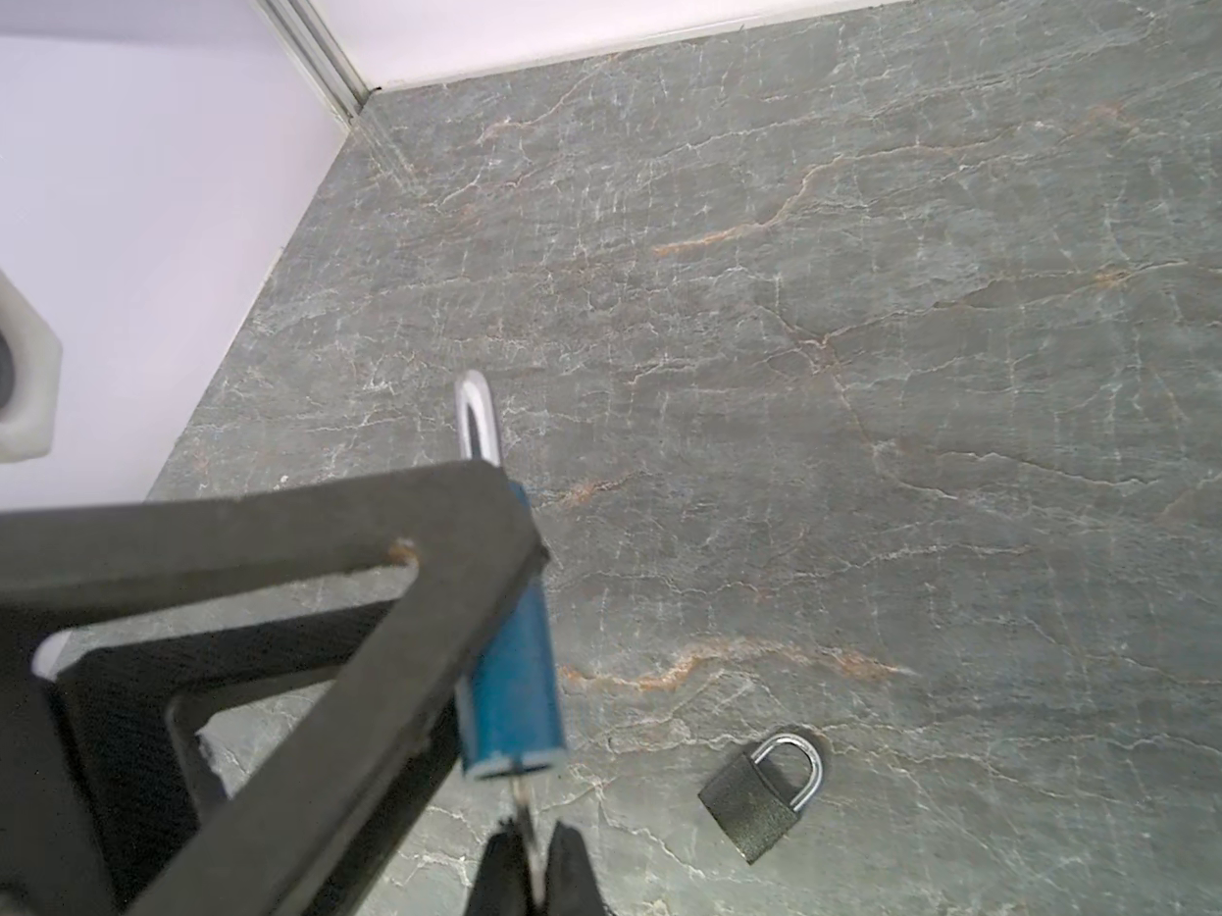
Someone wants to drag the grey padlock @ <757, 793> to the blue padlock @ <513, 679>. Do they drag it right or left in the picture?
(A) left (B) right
A

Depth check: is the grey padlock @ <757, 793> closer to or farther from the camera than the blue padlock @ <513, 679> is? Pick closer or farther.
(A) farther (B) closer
A

